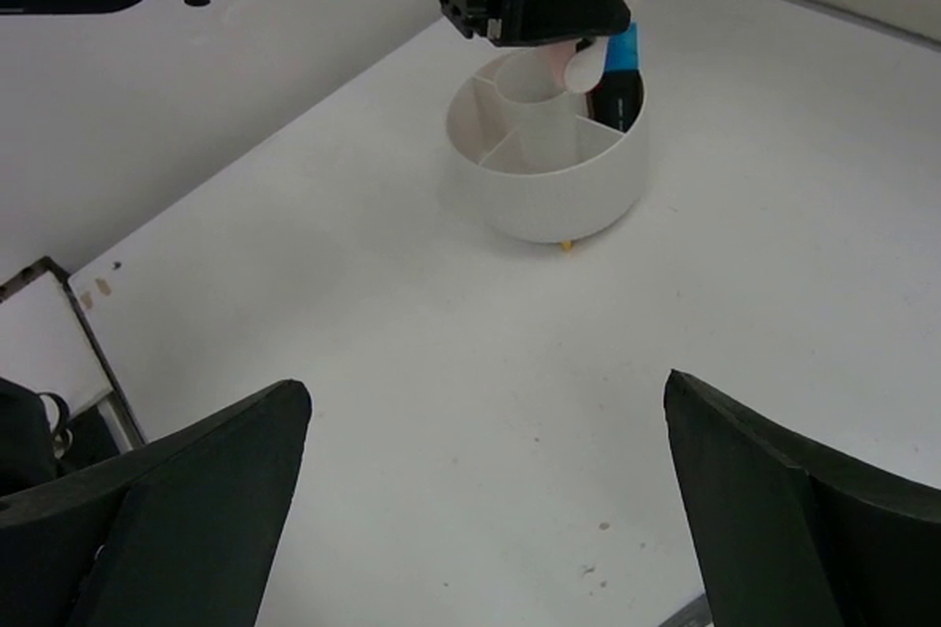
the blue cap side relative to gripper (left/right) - right
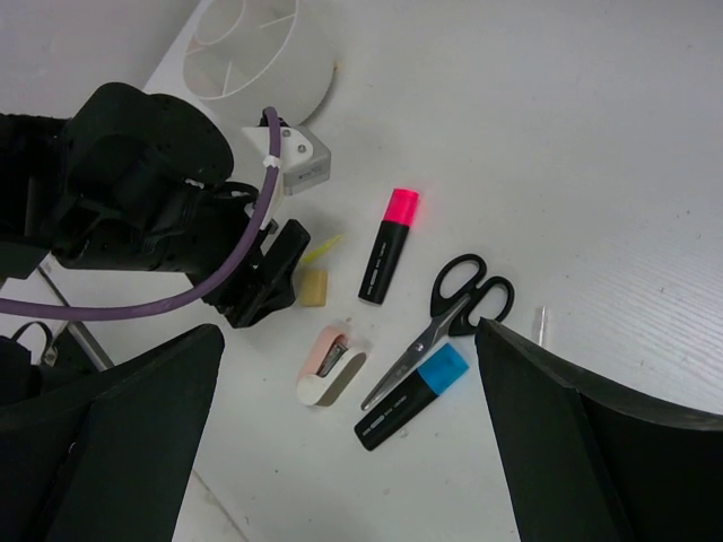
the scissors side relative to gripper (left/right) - right
